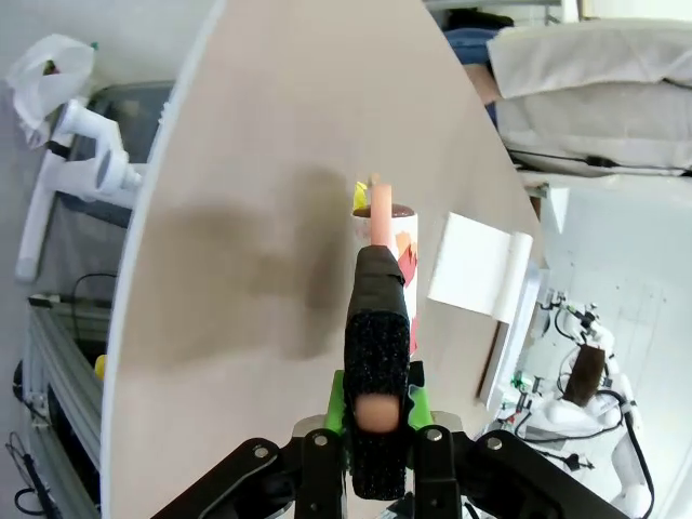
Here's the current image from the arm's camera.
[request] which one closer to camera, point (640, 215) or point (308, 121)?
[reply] Point (308, 121) is nearer the lens.
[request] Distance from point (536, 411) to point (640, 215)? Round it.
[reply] They're about 250cm apart.
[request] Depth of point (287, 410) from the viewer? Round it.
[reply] Estimated at 28cm.
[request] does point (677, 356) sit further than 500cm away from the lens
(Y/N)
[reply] N
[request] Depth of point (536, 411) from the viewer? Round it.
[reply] Roughly 191cm from the viewpoint.
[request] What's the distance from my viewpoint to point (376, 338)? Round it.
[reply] Estimated at 11cm.
